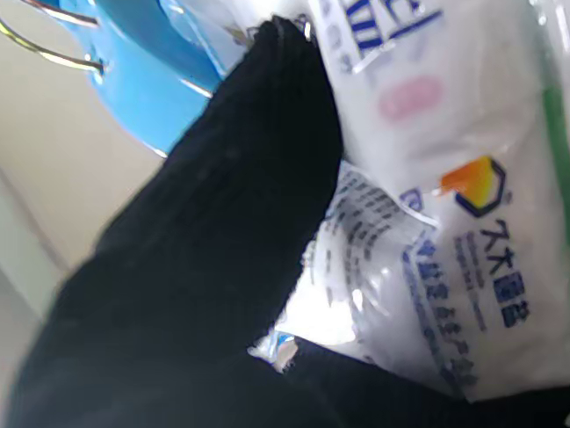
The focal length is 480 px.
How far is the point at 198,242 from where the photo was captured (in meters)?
0.071

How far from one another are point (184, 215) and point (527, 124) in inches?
2.05

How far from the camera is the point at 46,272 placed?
1.896ft

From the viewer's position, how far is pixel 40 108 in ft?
1.895

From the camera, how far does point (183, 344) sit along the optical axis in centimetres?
6.8

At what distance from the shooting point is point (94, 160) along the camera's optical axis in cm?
56.9

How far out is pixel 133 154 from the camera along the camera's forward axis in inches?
22.06

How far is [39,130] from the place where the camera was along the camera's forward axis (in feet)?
1.900

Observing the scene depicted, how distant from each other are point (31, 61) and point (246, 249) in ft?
1.930

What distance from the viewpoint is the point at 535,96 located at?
0.066 meters

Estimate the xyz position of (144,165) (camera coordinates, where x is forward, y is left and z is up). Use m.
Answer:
(0.557, 0.143, 0.052)

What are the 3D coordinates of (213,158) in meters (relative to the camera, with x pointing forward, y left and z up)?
(0.075, 0.010, 0.008)

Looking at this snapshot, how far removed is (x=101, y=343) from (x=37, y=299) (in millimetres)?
568

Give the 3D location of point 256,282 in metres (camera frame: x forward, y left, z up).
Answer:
(0.074, 0.004, -0.010)

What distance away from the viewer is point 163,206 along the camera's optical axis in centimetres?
7.3

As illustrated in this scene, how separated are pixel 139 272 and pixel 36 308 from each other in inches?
22.43
